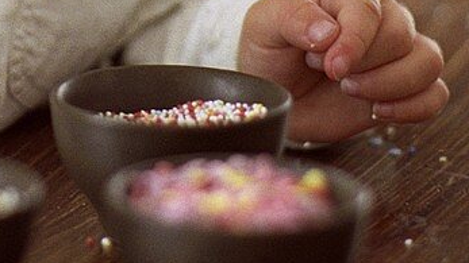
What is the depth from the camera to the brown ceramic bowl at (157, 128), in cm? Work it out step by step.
Edge pixels: (58, 152), (284, 89)
Real size parallel to the image plane ~ 5.9 cm
Apparent size = sqrt((284 - 58)**2 + (152 - 89)**2) = 235 px
Focal length ~ 3540 px
Distance from the camera = focal length * real size / apparent size = 3540 * 5.9 / 235 = 88.9 cm
